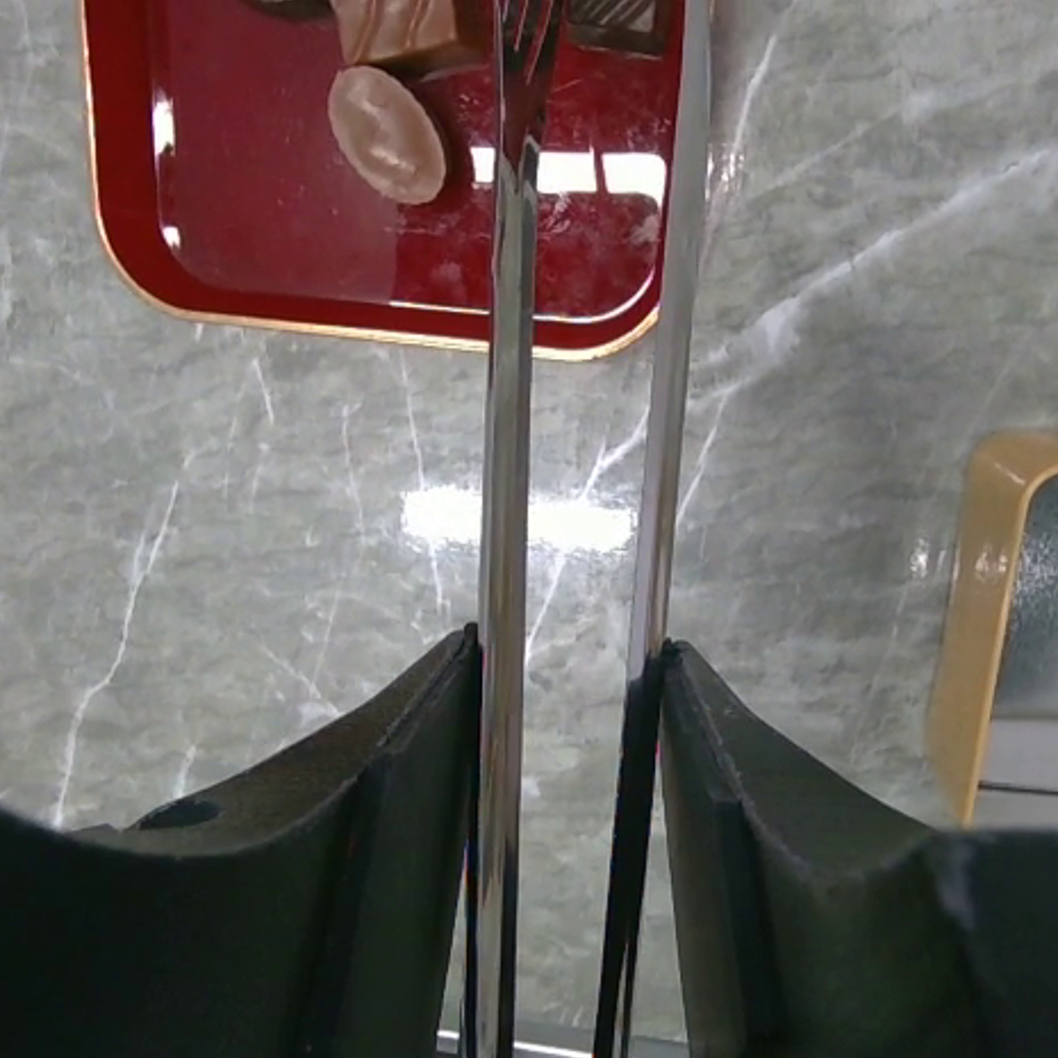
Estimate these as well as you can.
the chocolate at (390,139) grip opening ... 2.5 cm.
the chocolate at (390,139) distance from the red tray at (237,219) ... 6.2 cm.
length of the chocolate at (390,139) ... 3.7 cm.
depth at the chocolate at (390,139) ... 23.1 cm.
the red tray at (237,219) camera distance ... 26.2 cm.
